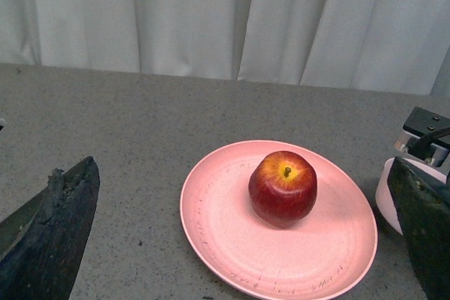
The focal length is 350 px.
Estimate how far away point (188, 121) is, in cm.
59.3
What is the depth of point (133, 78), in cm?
70.3
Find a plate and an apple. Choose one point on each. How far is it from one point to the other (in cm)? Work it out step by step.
Plate: pixel (308, 262), depth ≈ 37.8 cm
Apple: pixel (282, 181), depth ≈ 38.4 cm
Gap across the image ≈ 9.2 cm
Depth gap = 38.4 - 37.8 = 0.6 cm
Distance = sqrt(gap across the image^2 + depth gap^2) = sqrt(9.2^2 + 0.6^2) = 9.2 cm
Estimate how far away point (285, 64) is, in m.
0.696
